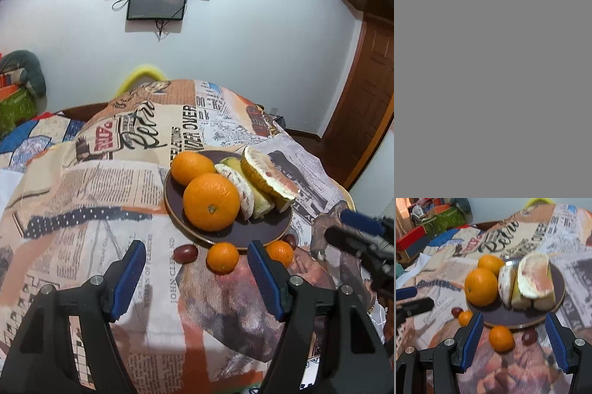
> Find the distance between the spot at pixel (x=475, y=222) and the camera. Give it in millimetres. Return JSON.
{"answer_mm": 1677}
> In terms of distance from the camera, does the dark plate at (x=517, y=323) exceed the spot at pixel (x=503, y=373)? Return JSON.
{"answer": true}
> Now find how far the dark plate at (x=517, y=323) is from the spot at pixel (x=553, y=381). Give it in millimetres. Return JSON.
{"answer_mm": 102}
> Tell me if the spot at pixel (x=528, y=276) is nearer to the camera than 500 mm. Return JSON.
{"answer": true}
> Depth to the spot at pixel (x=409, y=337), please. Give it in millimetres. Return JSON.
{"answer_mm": 252}
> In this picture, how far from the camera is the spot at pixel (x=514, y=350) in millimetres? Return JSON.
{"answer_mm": 193}
